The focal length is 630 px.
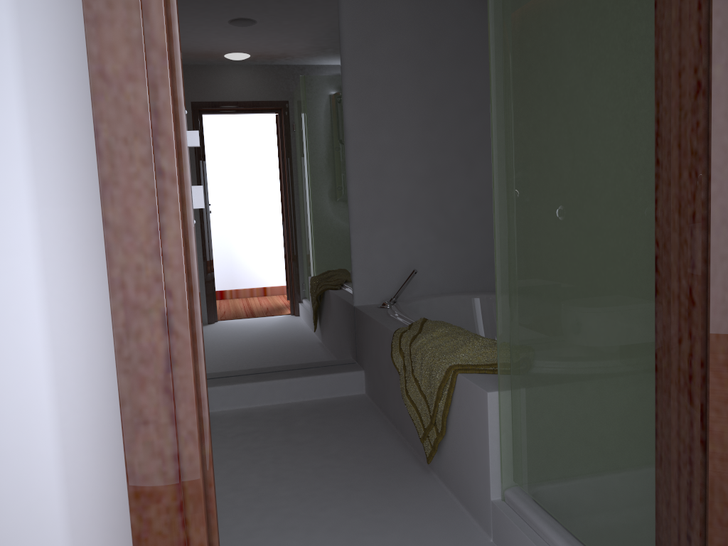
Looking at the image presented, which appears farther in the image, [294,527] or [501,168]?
[294,527]

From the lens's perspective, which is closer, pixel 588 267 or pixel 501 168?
pixel 588 267

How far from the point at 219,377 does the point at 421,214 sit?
4.69 feet

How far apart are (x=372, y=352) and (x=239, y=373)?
0.76m

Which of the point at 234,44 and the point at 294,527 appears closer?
the point at 294,527

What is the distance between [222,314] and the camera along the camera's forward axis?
3.34m

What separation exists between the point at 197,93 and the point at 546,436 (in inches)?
96.8

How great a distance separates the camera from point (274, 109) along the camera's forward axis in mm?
3310

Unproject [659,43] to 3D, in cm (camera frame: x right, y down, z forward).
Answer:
(46, -36, 98)

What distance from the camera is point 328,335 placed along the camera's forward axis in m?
3.49

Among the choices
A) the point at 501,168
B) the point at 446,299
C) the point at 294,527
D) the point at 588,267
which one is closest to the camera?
the point at 588,267

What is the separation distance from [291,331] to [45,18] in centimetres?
282

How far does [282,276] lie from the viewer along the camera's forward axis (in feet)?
11.2

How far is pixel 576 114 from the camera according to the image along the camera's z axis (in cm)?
139

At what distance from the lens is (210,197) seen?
10.7ft

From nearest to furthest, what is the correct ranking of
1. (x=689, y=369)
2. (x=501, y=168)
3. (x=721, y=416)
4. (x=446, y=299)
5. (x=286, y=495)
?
(x=721, y=416), (x=689, y=369), (x=501, y=168), (x=286, y=495), (x=446, y=299)

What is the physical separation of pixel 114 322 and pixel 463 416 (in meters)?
1.52

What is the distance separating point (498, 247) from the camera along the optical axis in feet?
5.77

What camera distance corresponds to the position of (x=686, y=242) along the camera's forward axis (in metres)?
0.91

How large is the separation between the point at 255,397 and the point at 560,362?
2068mm

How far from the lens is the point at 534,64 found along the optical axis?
60.9 inches

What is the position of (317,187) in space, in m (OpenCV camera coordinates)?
(-0.25, -0.46, 3.40)

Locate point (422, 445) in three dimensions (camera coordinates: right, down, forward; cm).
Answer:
(23, 67, 246)
